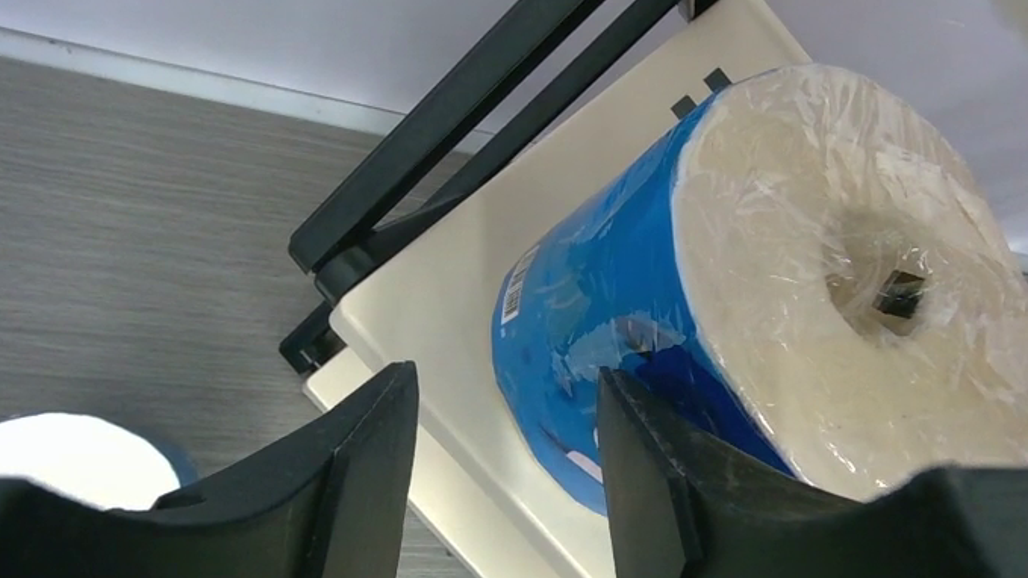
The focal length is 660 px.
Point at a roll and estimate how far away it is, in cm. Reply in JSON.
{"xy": [781, 274], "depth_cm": 13.7}
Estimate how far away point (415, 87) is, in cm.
45.9
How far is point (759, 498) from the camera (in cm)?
7.3
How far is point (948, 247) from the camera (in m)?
0.154
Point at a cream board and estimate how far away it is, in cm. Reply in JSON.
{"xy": [447, 297], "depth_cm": 21.5}
